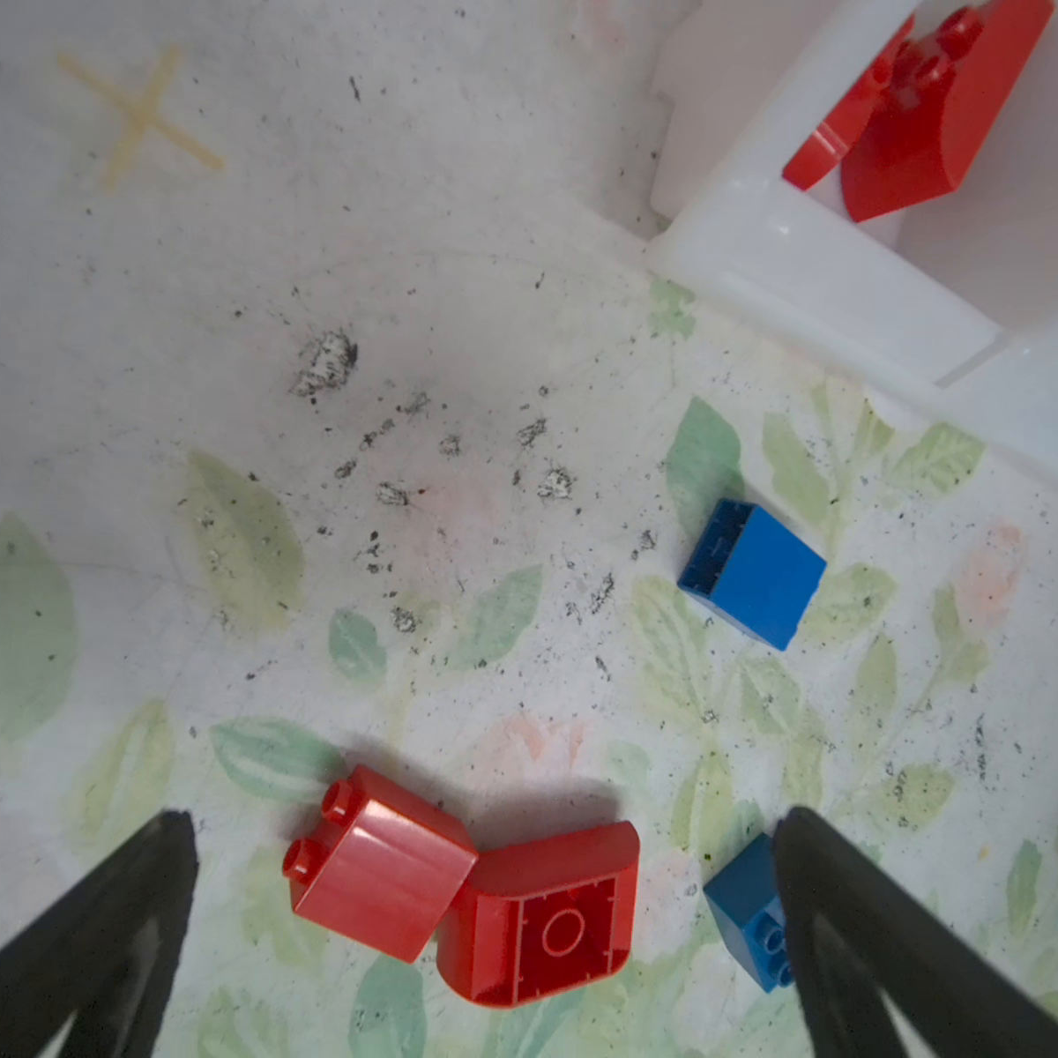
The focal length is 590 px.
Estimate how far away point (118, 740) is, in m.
0.135
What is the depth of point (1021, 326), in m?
0.160
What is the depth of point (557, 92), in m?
0.154
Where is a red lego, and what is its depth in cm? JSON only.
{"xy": [376, 872], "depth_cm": 14.6}
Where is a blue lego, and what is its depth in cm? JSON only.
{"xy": [752, 570], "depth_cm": 18.0}
